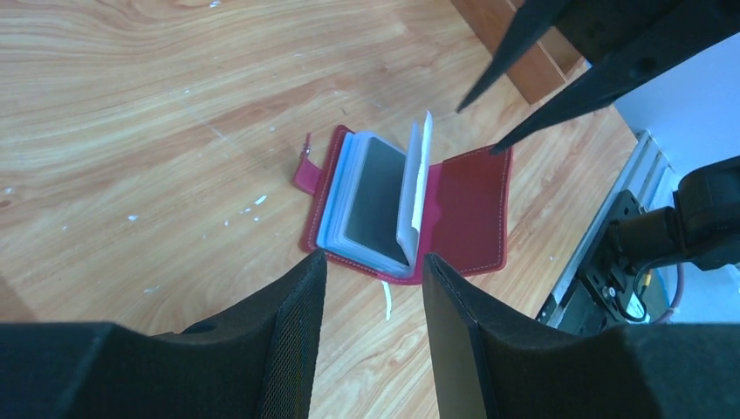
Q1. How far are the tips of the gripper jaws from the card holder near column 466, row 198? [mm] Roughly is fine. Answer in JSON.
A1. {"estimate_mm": 129}

